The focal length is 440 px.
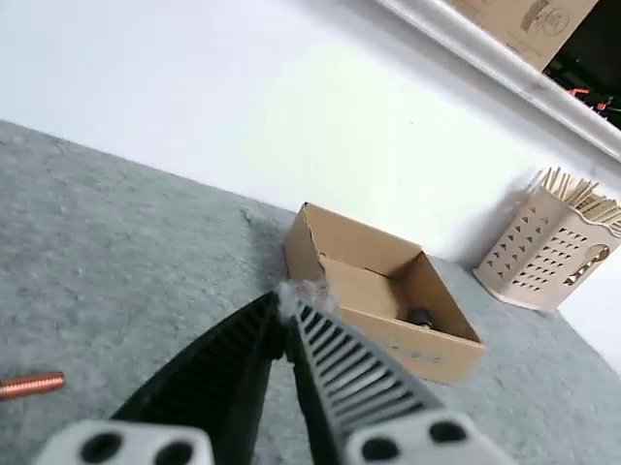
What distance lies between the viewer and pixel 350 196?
54.2 cm

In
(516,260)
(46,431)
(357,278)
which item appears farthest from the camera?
(516,260)

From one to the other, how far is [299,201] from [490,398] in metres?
0.289

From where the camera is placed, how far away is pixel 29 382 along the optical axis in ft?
0.668

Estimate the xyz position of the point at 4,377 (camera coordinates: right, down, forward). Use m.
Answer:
(-0.145, 0.068, 0.207)

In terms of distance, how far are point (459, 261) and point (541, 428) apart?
29.8 cm

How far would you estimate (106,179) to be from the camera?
38.5 centimetres

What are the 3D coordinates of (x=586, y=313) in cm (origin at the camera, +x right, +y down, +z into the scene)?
(51.1, 14.7, 81.1)

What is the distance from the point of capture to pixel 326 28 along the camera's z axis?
0.420 meters

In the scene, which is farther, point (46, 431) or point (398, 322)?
point (398, 322)

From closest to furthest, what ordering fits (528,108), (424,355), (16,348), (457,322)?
1. (16,348)
2. (424,355)
3. (457,322)
4. (528,108)

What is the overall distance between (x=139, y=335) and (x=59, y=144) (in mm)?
227

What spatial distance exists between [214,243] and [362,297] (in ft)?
0.507

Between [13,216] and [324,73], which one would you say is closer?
[13,216]

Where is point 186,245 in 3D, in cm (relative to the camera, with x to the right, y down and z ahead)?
(-10.3, 1.0, 36.4)

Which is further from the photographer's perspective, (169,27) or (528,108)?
(528,108)

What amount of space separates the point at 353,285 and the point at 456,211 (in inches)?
9.36

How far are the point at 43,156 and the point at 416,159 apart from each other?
0.394 metres

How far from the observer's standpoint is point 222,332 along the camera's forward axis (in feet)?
0.354

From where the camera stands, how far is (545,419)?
16.35 inches

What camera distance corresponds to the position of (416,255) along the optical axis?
491mm

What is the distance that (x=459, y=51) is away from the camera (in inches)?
17.79

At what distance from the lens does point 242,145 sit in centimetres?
46.6
